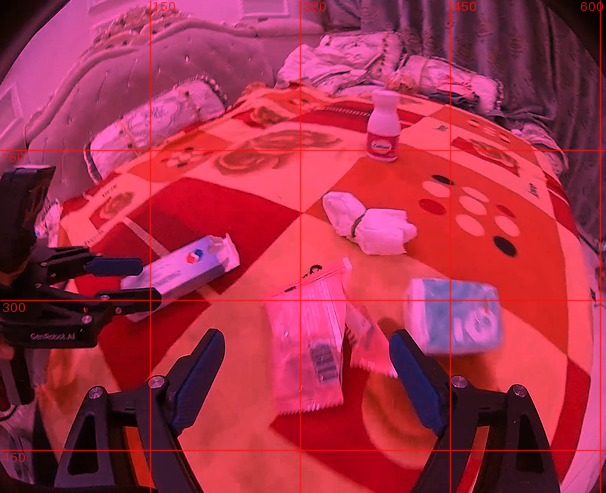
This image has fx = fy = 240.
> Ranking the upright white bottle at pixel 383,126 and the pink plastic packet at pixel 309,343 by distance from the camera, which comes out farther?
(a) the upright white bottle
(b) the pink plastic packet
a
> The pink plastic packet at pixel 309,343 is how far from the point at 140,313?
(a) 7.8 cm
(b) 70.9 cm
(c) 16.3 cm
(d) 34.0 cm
c
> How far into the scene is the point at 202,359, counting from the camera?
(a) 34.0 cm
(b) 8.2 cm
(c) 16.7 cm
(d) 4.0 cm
b
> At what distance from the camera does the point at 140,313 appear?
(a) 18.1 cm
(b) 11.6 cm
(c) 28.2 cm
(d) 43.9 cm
a
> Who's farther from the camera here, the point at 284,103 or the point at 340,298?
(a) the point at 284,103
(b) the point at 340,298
a
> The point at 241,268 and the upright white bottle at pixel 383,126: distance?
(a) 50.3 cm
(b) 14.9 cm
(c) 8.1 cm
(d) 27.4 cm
d
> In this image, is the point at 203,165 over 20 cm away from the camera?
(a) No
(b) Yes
b
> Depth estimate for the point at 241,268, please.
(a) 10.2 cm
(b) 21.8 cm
b
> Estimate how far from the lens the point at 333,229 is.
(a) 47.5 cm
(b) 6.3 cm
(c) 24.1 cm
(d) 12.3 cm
c
